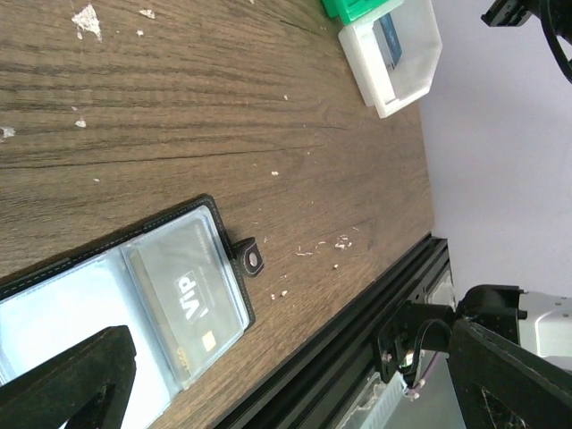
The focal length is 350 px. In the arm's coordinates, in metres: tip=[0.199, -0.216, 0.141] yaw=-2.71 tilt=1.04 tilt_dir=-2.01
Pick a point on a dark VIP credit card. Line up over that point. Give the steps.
Dark VIP credit card: pixel (175, 263)
Where the gripper would land: (92, 314)
Gap right in the picture ≈ 0.045 m
Gap up in the picture ≈ 0.027 m
Picture right, in the arm's axes = (cos(yaw), sin(yaw)) = (cos(-2.71), sin(-2.71)) = (-0.908, -0.418)
Picture up, in the arm's axes = (-sin(yaw), cos(yaw)) = (0.418, -0.908)
Move = gap right · picture right + gap up · picture up = 0.045 · (-0.908, -0.418) + 0.027 · (0.418, -0.908) = (-0.030, -0.043) m
Target = tip + move = (0.199, -0.216) + (-0.030, -0.043) = (0.169, -0.259) m
Length of the move = √((-0.030)² + (-0.043)²) = 0.052 m
Lined up before the move (within 0.02 m)? 0.052 ≥ 0.02, so no
